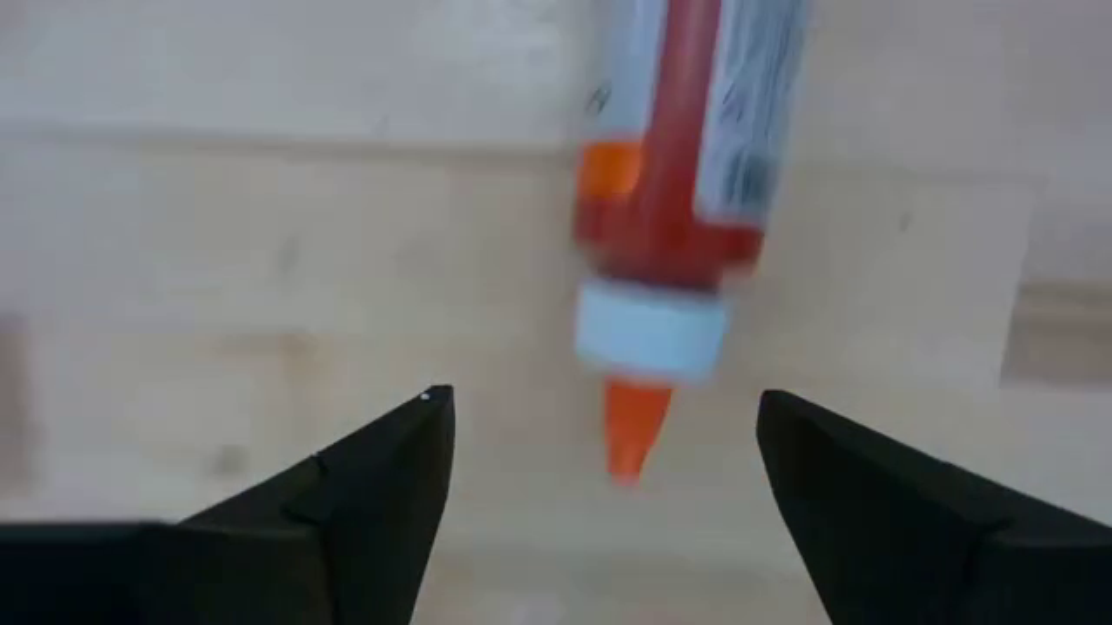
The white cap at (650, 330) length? 2.3cm
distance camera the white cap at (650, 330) 8.6cm
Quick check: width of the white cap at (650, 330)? 1.4cm
